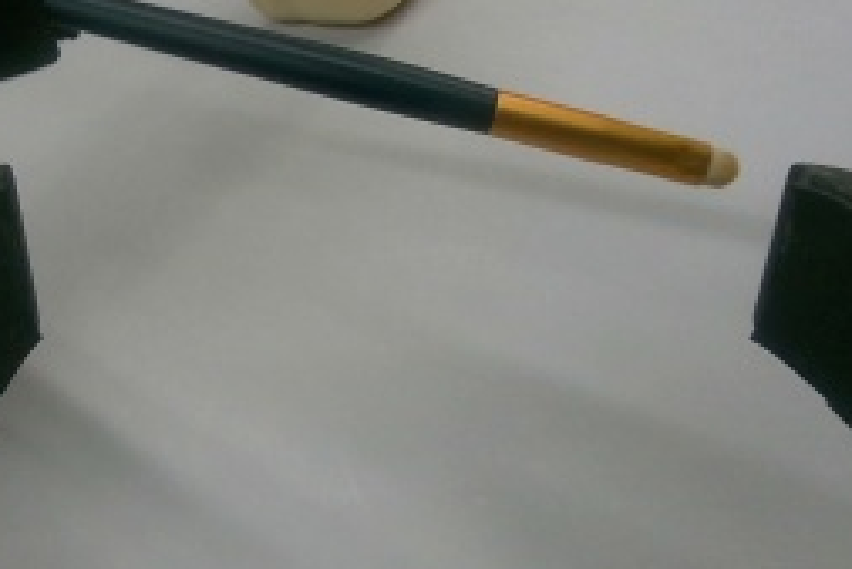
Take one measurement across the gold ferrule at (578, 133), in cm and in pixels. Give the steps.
Physical span ~ 3.6 cm
Opposite edges: (497, 113), (709, 166)
Span in the image = sqrt((709 - 497)**2 + (166 - 113)**2) = 219 px
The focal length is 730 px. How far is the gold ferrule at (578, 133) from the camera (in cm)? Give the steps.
Distance from the camera = focal length * physical span / span in the image = 730 * 3.6 / 219 = 12.0 cm
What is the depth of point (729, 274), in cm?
17.6
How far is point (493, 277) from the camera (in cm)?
20.1
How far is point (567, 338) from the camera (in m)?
0.181
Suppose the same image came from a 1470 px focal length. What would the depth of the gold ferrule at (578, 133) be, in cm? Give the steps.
Distance from the camera = focal length * physical span / span in the image = 1470 * 3.6 / 219 = 24.2 cm
